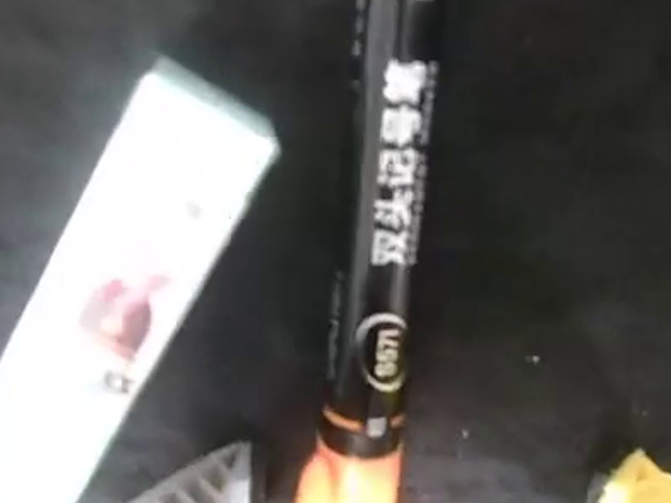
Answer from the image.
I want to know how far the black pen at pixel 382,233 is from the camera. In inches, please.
Approx. 4.6 in
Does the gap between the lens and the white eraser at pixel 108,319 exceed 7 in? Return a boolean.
False
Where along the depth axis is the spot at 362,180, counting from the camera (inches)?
Approx. 4.5 in
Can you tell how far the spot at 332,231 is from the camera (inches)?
Approx. 4.9 in
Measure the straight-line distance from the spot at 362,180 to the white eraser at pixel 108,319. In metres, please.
Approx. 0.044 m
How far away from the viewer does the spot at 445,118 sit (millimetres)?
Approx. 118 mm
